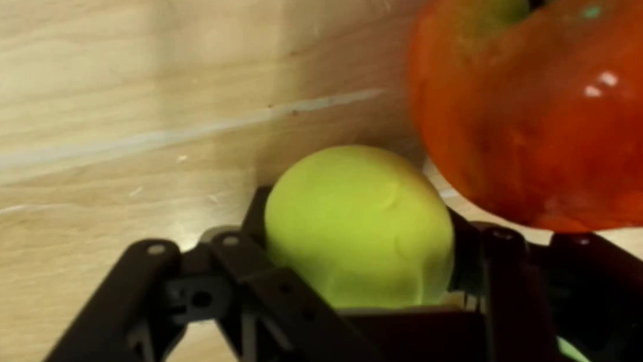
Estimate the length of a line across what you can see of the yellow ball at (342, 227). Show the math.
Actual size ≈ 5.4 cm
Edges: (266, 227), (451, 227)
Apparent size = 451 − 266 = 185 px
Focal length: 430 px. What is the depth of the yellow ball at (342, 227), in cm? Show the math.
Depth = focal length × actual size ÷ apparent size = 430 × 5.4 ÷ 185 = 12.6 cm
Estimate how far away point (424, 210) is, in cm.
12.4
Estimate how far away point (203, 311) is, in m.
0.116
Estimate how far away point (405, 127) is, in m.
0.149
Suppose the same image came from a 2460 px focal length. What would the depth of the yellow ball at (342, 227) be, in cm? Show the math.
Depth = focal length × actual size ÷ apparent size = 2460 × 5.4 ÷ 185 = 71.8 cm
